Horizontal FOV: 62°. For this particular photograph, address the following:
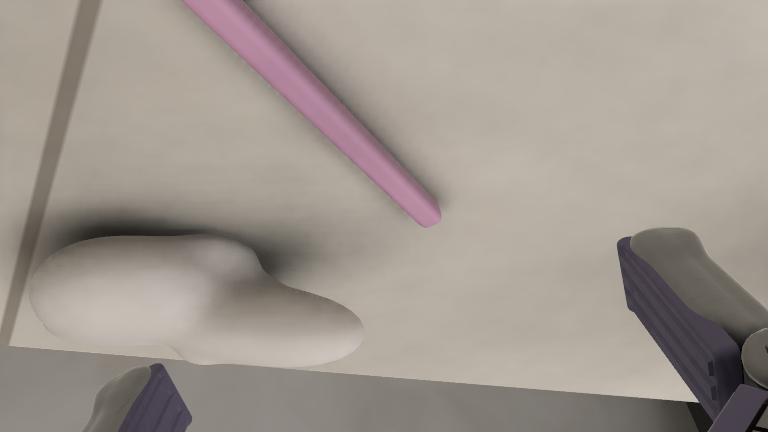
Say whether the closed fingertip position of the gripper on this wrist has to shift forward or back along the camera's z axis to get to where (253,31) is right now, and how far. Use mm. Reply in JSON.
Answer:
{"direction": "forward", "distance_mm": 23}

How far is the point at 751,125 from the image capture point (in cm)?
22.3

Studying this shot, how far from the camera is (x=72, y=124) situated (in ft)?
0.575

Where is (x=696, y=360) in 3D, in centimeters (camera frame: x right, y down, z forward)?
(4.6, 2.1, 9.4)

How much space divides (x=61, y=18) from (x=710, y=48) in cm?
17.8

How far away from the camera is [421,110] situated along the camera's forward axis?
0.630 ft

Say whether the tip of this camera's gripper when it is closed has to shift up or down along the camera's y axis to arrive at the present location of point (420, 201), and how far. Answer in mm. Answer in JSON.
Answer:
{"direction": "up", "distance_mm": 28}

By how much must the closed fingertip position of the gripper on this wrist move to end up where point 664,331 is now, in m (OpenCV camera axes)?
(0.044, -0.004, -0.024)

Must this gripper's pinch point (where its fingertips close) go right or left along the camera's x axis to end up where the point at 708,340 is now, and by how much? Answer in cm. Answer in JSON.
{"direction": "right", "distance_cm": 4.4}

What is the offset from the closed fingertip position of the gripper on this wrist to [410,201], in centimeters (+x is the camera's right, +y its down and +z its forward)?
(0.7, -2.8, 8.5)

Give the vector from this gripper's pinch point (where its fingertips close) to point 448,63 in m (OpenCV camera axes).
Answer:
(0.017, -0.066, 0.051)

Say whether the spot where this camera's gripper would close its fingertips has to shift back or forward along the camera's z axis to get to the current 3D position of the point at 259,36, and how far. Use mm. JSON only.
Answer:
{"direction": "forward", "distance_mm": 25}

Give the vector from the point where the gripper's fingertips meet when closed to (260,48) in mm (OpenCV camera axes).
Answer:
(-31, -64, 27)

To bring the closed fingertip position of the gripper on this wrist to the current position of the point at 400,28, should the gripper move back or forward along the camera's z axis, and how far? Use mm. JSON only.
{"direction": "forward", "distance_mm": 39}

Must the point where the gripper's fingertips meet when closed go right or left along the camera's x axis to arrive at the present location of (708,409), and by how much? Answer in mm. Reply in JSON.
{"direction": "right", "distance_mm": 46}

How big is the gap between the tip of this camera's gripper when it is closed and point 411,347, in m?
0.207

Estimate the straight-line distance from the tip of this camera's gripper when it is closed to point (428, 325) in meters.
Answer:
0.187

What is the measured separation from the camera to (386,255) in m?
0.254

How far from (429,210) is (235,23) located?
0.321ft
